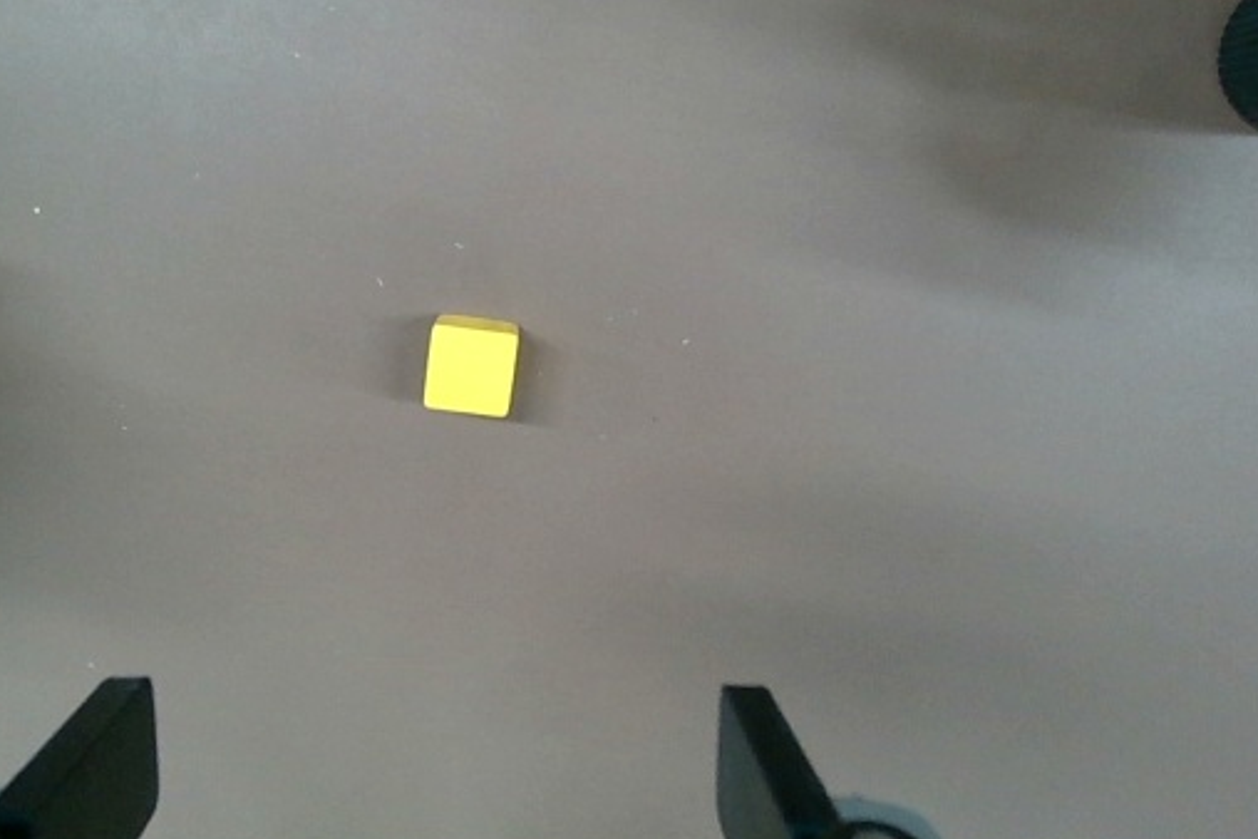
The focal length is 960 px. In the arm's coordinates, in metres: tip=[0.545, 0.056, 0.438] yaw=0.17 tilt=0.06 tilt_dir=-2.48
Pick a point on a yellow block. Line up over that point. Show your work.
Yellow block: at (472, 353)
Going straight down, the gripper lands at: (524, 352)
Gap right in the picture ≈ -0.028 m
Gap up in the picture ≈ 0.007 m
Picture right, in the arm's axes = (cos(yaw), sin(yaw)) = (cos(0.17), sin(0.17)) = (0.986, 0.169)
Picture up, in the arm's axes = (-sin(yaw), cos(yaw)) = (-0.169, 0.986)
Move = gap right × picture right + gap up × picture up = -0.028 × (0.986, 0.169) + 0.007 × (-0.169, 0.986) = (-0.029, 0.002) m
Goal = tip + move = (0.545, 0.056) + (-0.029, 0.002) = (0.516, 0.058) m
Distance to move = √((-0.029)² + 0.002²) = 0.029 m
Lined up already (within 0.02 m)? 0.029 ≥ 0.02, so no
